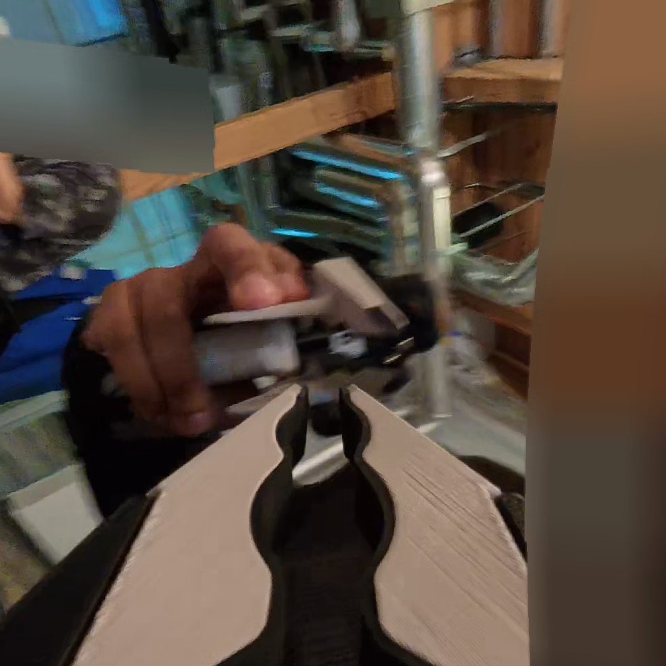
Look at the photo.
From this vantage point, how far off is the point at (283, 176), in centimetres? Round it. 418 cm.
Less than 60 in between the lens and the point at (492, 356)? No.
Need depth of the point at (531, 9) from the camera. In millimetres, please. 3112 mm.
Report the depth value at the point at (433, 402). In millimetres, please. 3204 mm.
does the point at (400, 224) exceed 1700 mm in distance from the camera Yes.
